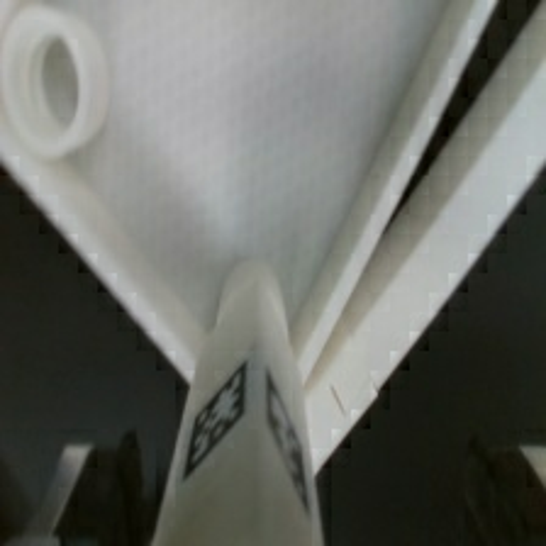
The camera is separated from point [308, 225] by 19.0 cm.
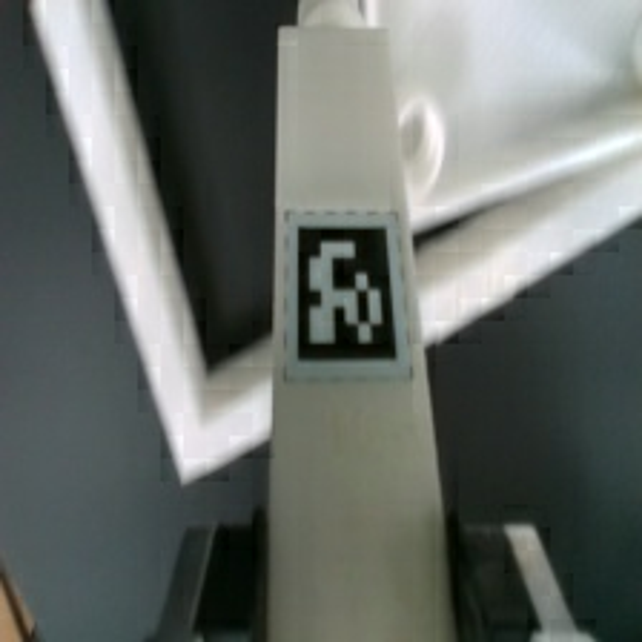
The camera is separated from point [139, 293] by 26.1 cm.
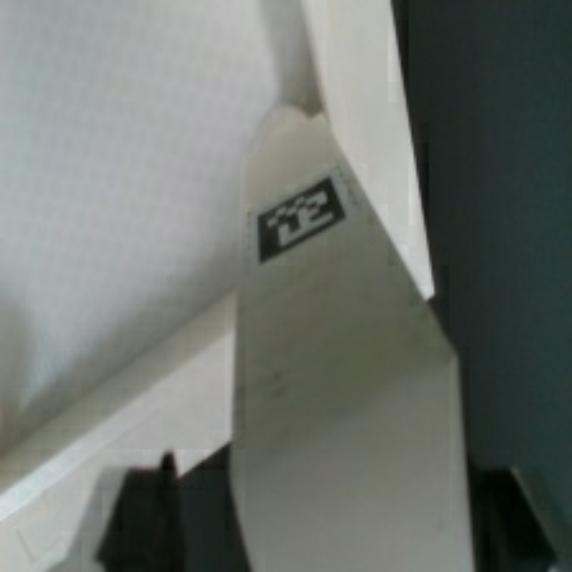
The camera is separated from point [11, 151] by 16.9 cm.
